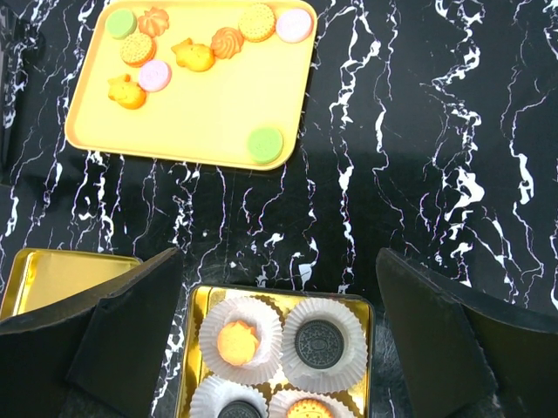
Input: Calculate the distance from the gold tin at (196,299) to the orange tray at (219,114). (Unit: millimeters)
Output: 220 mm
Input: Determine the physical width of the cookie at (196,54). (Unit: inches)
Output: 1.3 in
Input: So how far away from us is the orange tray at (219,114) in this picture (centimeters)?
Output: 41.6 cm
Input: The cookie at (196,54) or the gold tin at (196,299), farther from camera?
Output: The cookie
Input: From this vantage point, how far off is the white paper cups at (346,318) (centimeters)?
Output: 32.0 cm
